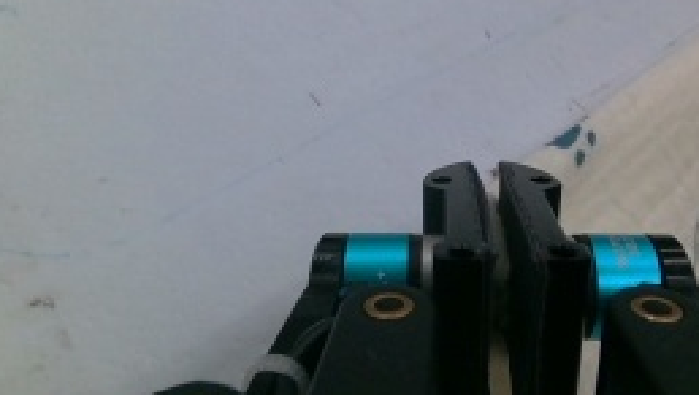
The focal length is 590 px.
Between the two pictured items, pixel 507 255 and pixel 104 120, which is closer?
pixel 507 255

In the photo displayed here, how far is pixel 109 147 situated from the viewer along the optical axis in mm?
163

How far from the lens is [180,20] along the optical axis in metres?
0.19

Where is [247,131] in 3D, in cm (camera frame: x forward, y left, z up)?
(16.8, 2.7, 1.9)

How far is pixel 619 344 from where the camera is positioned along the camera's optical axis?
0.07 m

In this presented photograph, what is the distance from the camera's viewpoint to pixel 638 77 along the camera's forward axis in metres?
0.19

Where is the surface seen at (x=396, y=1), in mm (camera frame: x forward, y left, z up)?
(202, -17, 68)

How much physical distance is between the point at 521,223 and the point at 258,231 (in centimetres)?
8.1

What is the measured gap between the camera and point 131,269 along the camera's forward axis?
0.14m

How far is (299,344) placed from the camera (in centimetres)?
7.5

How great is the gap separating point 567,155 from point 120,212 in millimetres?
113

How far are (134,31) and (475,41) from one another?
0.11 meters

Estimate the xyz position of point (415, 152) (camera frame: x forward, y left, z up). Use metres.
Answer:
(0.166, -0.019, 0.013)

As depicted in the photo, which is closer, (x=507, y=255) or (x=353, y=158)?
(x=507, y=255)

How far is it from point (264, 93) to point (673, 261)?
12.8cm

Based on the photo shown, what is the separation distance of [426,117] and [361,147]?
0.02 m

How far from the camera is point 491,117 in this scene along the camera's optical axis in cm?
17.5

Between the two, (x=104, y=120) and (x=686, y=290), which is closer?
(x=686, y=290)

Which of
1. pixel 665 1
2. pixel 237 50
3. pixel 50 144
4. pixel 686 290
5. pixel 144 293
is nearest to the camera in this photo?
pixel 686 290

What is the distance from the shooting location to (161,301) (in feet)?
0.46

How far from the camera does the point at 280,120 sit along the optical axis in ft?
0.56

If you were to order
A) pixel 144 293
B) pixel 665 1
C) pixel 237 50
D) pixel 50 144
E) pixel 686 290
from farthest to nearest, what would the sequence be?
pixel 665 1 > pixel 237 50 > pixel 50 144 > pixel 144 293 > pixel 686 290

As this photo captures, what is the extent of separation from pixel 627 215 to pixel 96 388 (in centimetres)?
13.4
